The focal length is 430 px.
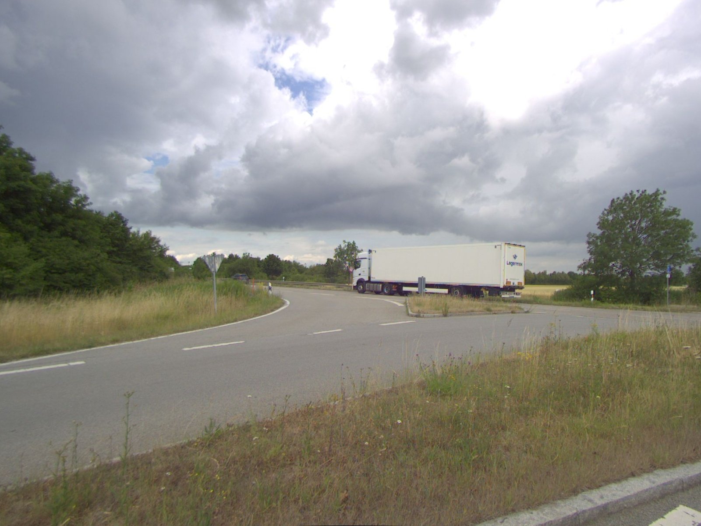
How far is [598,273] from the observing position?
33.9m

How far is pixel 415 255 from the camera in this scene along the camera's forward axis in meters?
34.8

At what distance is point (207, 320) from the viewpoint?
13.7 m

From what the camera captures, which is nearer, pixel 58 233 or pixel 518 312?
pixel 518 312

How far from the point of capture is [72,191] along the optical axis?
27.4 metres

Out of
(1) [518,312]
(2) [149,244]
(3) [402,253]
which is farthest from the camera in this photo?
(2) [149,244]

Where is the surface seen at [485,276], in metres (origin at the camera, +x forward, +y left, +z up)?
(29.48, -9.27, -0.87)

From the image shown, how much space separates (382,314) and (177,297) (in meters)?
8.93

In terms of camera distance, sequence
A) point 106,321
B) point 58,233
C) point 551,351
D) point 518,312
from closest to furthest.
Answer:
1. point 551,351
2. point 106,321
3. point 518,312
4. point 58,233

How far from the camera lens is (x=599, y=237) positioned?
1374 inches

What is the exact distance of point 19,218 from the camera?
75.2ft

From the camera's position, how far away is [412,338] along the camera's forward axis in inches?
382

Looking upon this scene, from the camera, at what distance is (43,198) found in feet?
83.3

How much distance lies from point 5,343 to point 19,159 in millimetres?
17926

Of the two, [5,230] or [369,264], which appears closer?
[5,230]

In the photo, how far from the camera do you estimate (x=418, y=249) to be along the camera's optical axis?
113 feet

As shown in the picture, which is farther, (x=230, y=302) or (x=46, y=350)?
(x=230, y=302)

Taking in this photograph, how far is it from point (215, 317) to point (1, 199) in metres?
15.9

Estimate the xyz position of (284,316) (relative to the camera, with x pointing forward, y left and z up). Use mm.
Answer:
(14750, 2265, -1762)

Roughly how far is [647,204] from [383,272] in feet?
68.8

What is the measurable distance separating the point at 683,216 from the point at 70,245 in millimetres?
41484

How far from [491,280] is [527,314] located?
14.0 m

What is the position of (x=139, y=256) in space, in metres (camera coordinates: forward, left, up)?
(35.87, 17.49, 0.53)
